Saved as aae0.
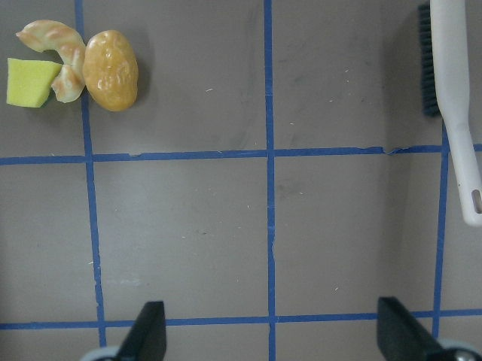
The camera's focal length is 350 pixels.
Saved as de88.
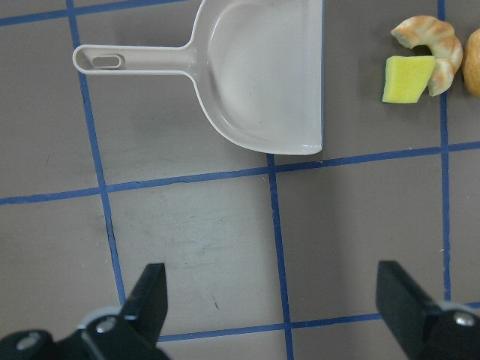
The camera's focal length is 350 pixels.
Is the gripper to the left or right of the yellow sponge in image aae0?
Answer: right
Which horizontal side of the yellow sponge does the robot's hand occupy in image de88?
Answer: left
